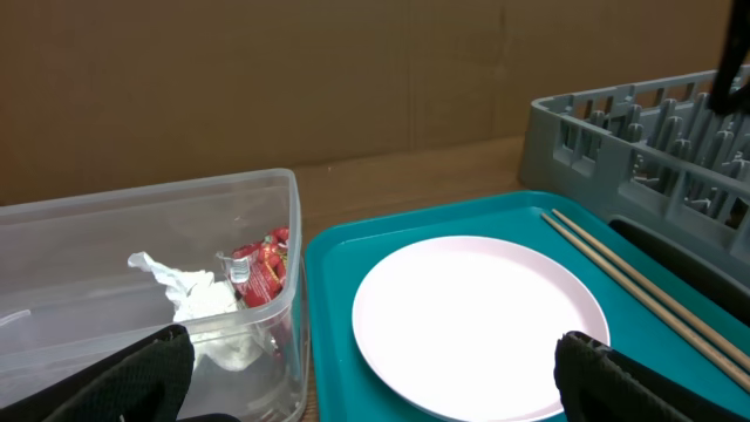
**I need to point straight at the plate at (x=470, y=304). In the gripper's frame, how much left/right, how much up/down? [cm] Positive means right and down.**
(7.8, 13.4)

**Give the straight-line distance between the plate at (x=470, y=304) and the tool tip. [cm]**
23.6

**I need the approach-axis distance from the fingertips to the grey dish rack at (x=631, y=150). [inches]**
10.5

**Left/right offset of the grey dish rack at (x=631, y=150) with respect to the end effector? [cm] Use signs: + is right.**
23.4

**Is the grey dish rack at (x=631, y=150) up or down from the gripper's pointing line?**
down

